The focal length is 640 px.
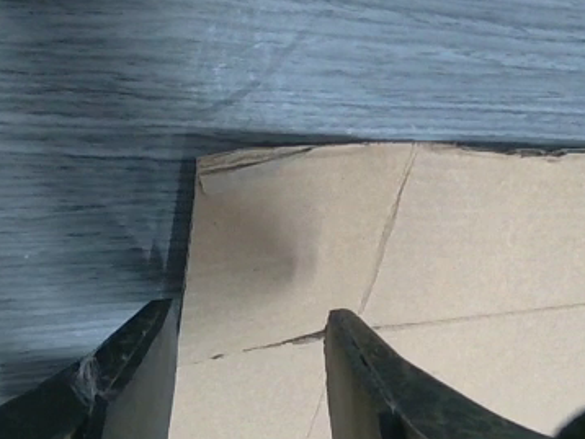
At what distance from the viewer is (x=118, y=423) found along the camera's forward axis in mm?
85

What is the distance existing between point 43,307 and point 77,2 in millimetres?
68

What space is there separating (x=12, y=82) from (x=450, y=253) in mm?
129

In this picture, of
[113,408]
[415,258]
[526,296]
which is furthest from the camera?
[526,296]

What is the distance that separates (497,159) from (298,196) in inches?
2.35

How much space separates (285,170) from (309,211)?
1.5 cm

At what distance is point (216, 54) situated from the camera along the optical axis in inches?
5.02

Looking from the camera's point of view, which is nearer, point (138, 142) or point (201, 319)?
point (138, 142)

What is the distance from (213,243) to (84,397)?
0.069m

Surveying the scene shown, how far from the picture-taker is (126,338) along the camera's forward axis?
4.54 inches

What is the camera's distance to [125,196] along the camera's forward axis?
135 mm

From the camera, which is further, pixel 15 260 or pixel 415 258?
pixel 415 258

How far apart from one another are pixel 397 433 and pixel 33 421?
44mm

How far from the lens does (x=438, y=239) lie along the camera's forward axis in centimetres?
18.5

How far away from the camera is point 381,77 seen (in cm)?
14.7

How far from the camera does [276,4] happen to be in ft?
0.418

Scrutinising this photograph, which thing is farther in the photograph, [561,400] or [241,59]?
[561,400]

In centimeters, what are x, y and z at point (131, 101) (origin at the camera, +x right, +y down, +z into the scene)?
(-3.2, -2.3, 12.5)

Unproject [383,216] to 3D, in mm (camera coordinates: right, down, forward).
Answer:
(24, -1, 171)

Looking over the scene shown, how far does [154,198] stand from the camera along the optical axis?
0.455 ft

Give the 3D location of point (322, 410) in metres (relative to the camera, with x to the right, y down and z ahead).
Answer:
(0.010, 0.062, 0.206)

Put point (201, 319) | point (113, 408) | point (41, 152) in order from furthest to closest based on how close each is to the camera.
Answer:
point (201, 319) > point (41, 152) > point (113, 408)

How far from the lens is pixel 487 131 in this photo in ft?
0.559
